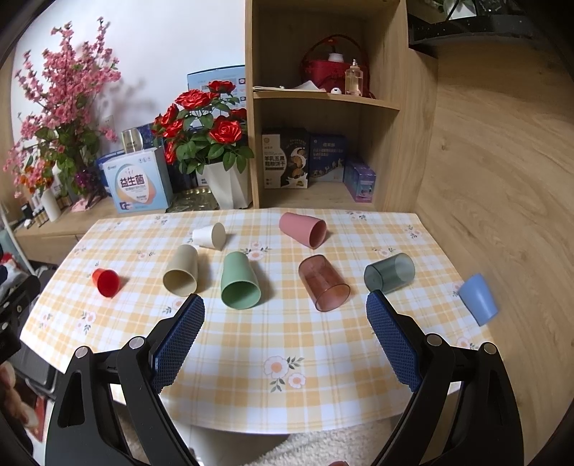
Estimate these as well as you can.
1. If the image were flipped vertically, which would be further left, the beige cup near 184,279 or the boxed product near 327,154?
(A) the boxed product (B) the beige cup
B
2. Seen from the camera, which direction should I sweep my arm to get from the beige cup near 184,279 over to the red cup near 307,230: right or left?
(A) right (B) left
A
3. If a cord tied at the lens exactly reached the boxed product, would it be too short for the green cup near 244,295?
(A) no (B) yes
A
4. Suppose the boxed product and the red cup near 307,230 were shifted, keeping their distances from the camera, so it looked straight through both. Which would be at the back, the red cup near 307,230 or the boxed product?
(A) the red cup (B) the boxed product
B
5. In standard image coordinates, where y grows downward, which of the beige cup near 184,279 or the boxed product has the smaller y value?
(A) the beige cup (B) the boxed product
B
